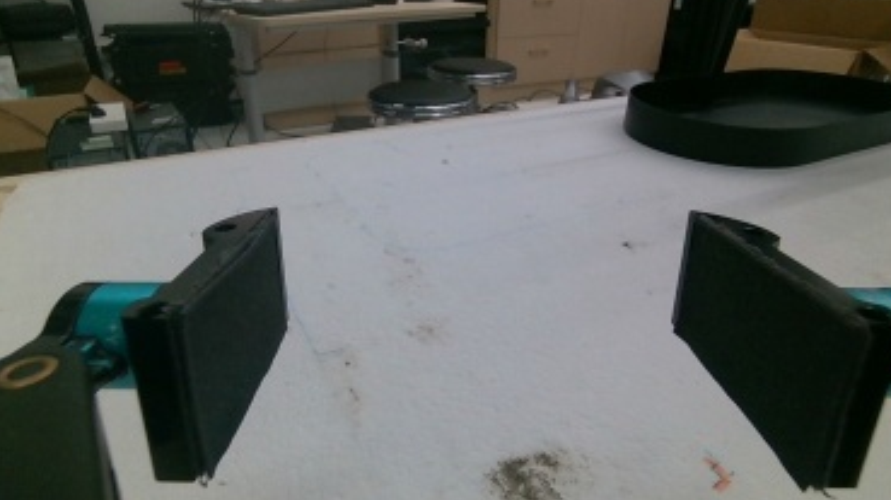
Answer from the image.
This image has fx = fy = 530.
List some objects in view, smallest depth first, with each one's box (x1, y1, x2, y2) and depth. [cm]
round black stool: [367, 80, 476, 123]; 147.3 cm
round black stool: [427, 58, 517, 97]; 171.6 cm
standing desk: [225, 2, 485, 143]; 189.6 cm
wooden drawer cabinet: [497, 36, 577, 85]; 266.5 cm

